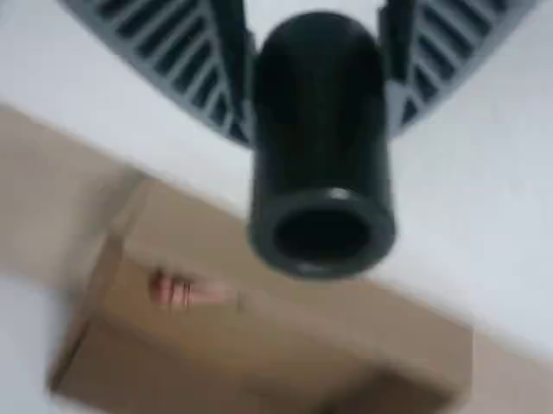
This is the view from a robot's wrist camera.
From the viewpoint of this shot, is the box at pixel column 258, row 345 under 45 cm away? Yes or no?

yes

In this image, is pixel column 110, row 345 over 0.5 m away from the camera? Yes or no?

no

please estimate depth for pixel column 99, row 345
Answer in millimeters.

279 mm

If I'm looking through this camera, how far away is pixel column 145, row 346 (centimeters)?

28.0 cm

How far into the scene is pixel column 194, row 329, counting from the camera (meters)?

0.289 m

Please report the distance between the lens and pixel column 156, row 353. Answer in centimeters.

27.7 cm

